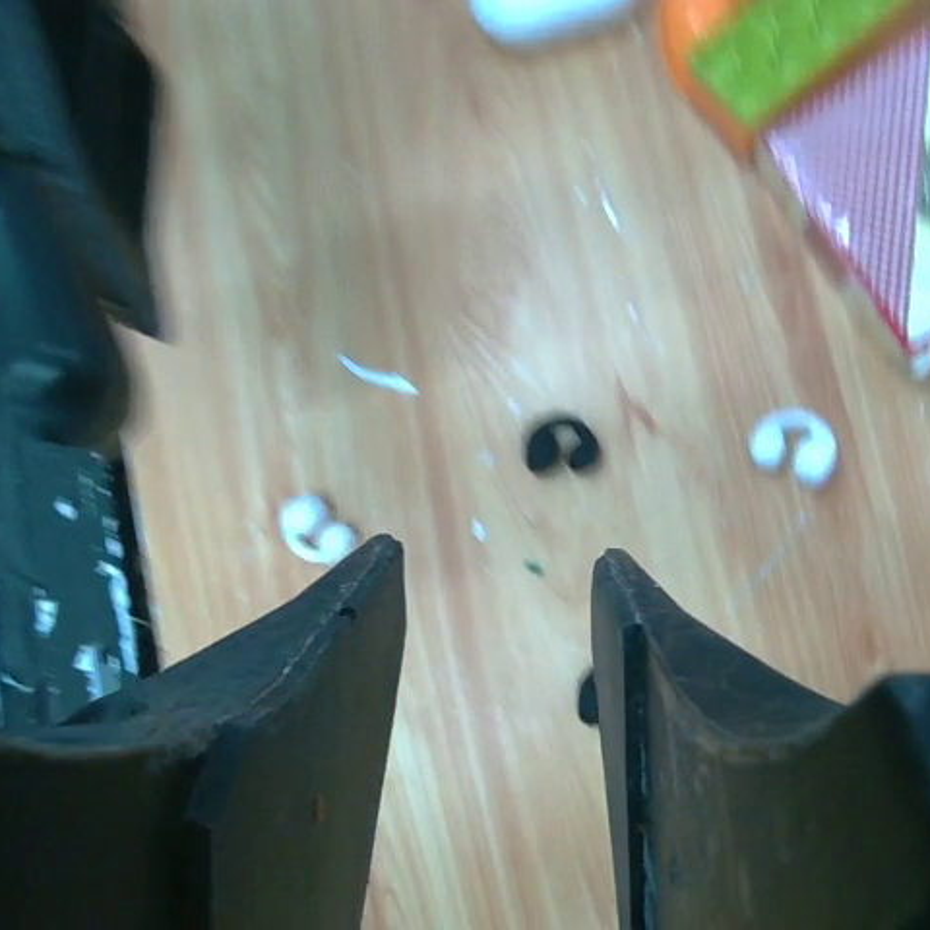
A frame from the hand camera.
Moving straight along its axis, the tool tip reaches the level of the green brick at (x=785, y=39) after 20 centimetres.
The left/right gap between the gripper fingers and the tiny black earbud at (x=562, y=440) measures 2 centimetres to the right.
Right now, the white earbud at (x=791, y=421) is 17 centimetres from the gripper tips.
The forward distance from the fingertips along the approach axis to the tiny black earbud at (x=562, y=440) is 12 centimetres.
